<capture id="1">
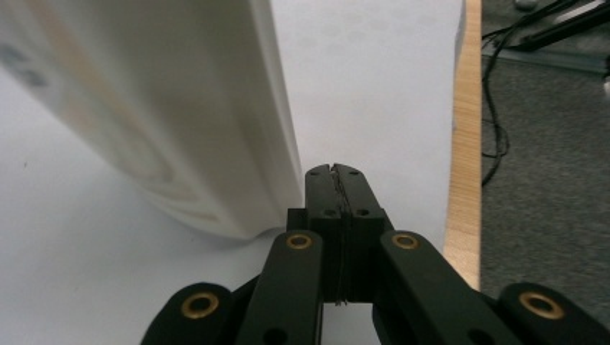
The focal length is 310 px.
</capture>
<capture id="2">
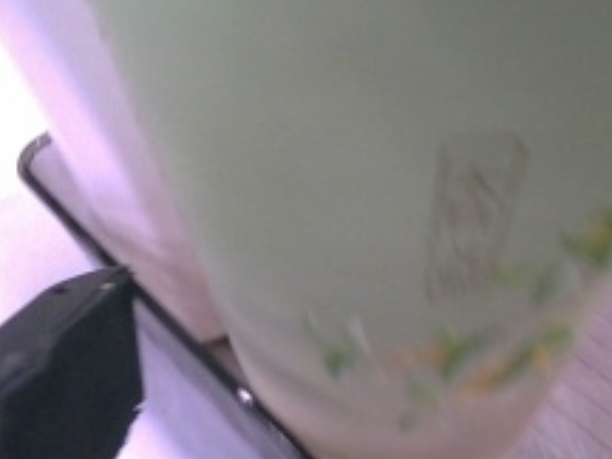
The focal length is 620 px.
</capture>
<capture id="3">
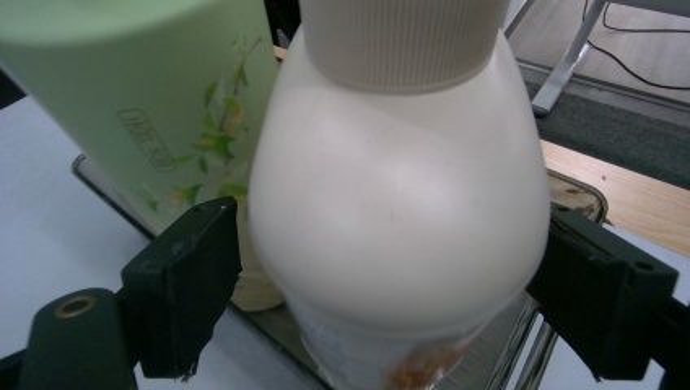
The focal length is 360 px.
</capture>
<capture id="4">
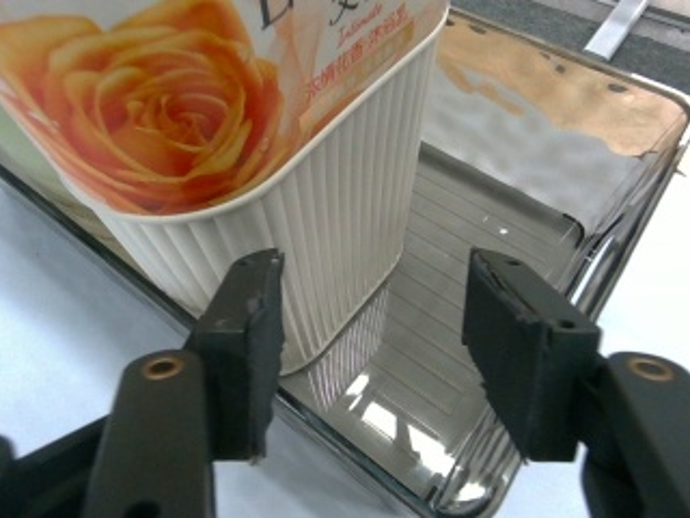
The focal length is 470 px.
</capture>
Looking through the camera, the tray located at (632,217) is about 0.138 meters away.
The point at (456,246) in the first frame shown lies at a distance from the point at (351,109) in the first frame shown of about 0.082 meters.
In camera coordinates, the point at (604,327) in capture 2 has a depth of 0.211 meters.
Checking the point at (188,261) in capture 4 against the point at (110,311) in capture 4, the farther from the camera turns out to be the point at (110,311) in capture 4.
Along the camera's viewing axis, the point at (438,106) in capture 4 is 0.219 meters out.
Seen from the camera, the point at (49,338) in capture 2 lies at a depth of 0.073 meters.
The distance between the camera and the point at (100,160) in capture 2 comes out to 0.147 meters.
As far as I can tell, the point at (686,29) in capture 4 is 1.235 meters from the camera.
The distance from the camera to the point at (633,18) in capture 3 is 1.539 meters.
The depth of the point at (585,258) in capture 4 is 0.178 meters.
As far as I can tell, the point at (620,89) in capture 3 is 1.287 meters from the camera.
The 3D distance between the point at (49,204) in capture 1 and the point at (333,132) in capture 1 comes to 0.139 meters.
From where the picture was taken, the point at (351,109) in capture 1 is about 0.162 meters away.
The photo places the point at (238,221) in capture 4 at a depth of 0.086 meters.
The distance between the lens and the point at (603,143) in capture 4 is 0.183 meters.
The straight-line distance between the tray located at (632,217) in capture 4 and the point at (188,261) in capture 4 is 0.125 meters.
